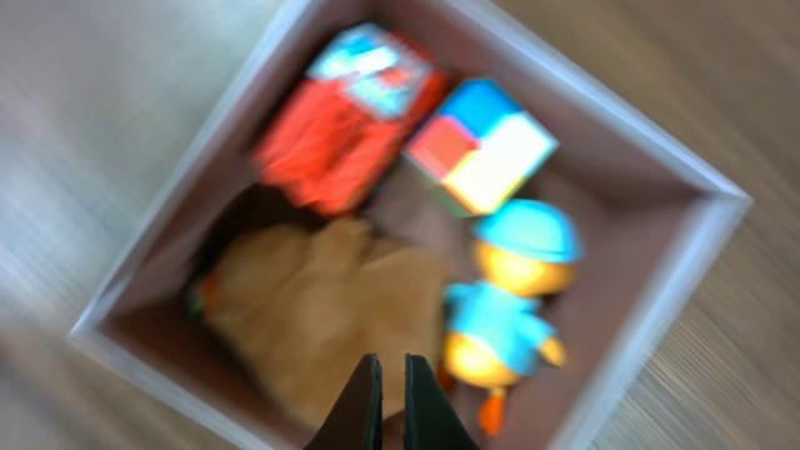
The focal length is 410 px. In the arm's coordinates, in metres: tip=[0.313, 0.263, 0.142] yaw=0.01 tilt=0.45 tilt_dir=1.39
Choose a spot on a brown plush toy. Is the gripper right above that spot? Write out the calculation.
Brown plush toy: pixel (323, 298)
Spot straight below the gripper: (376, 290)
Gap right in the picture: about -0.028 m
Gap up in the picture: about -0.004 m
Picture right, in the arm's axes = (cos(yaw), sin(yaw)) = (cos(0.01), sin(0.01)) = (1.000, 0.010)
Picture up, in the arm's axes = (-sin(yaw), cos(yaw)) = (-0.010, 1.000)
Move = gap right * picture right + gap up * picture up = -0.028 * (1.000, 0.010) + (-0.004) * (-0.010, 1.000) = (-0.028, -0.004) m
Goal = tip + move = (0.313, 0.263) + (-0.028, -0.004) = (0.285, 0.259) m
Length of the move = sqrt((-0.028)^2 + (-0.004)^2) = 0.028 m
Lined up (within 0.02 m)? 0.028 >= 0.02, so no
